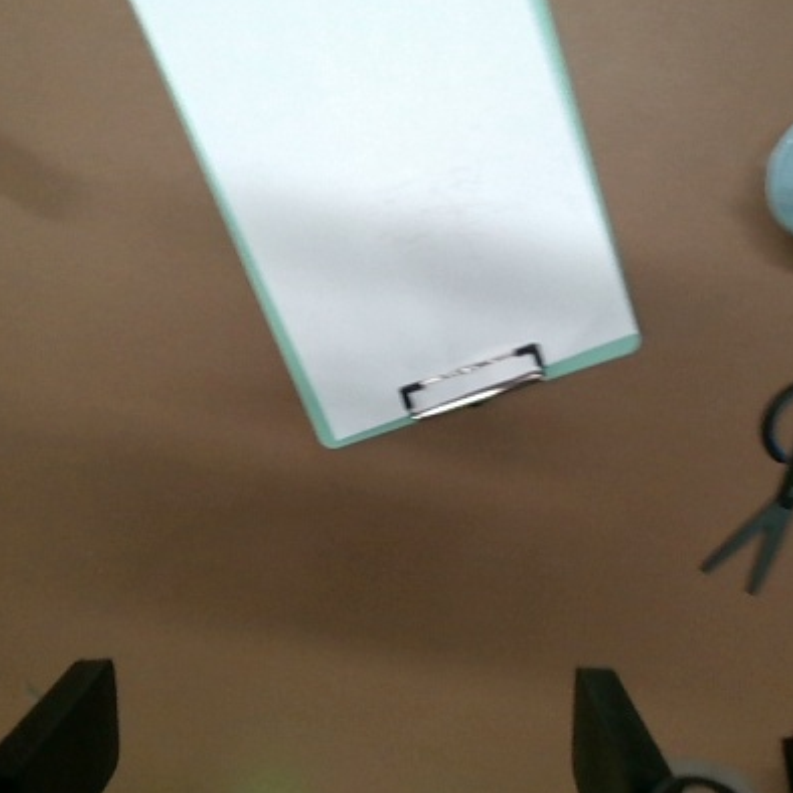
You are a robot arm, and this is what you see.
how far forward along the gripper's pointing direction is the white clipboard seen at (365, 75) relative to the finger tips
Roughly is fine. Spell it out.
three hundred nineteen millimetres

